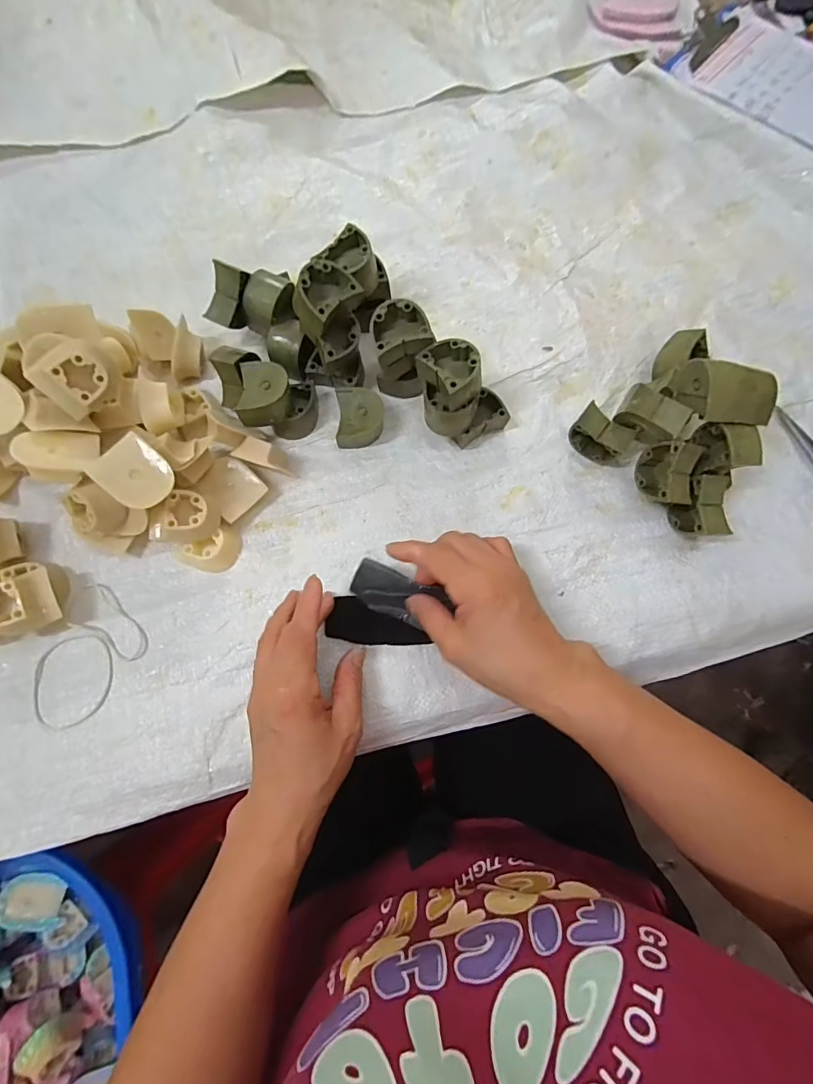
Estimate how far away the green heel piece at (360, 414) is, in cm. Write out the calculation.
Endpoints: (359, 386), (359, 449)
Physical size ≈ 5.4 cm
Apparent size = 449 − 386 = 63 px
Focal length ≈ 470 px
Distance from the camera = focal length × physical size / apparent size = 470 × 5.4 / 63 = 40.3 cm
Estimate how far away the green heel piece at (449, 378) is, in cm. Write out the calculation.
Endpoints: (451, 338), (451, 408)
Physical size ≈ 5.4 cm
Apparent size = 408 − 338 = 70 px
Distance from the camera = focal length × physical size / apparent size = 470 × 5.4 / 70 = 36.3 cm
